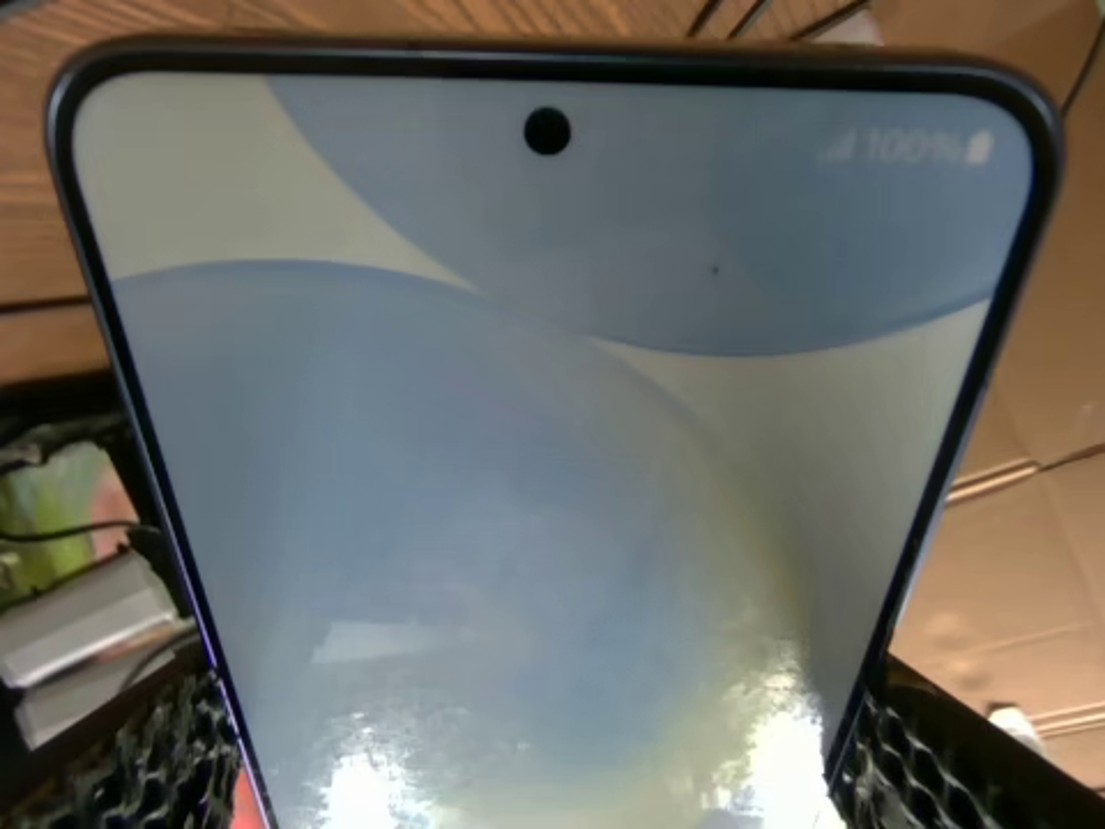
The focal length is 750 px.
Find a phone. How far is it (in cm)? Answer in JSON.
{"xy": [555, 302], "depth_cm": 6.1}
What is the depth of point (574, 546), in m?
0.073
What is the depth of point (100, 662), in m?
0.543
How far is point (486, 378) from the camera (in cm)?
6.4
